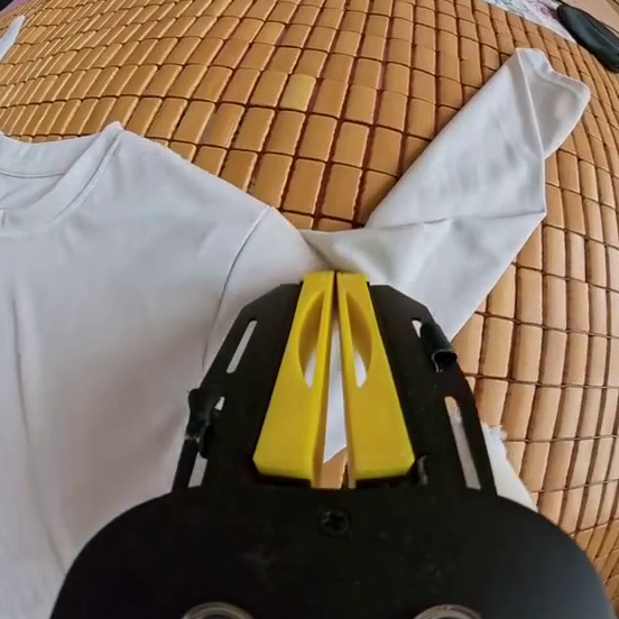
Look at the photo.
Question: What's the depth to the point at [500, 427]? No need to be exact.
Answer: About 18 cm.

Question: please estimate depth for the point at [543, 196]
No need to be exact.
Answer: Somewhere near 19 cm.

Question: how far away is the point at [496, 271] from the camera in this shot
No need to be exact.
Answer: Approximately 18 cm.

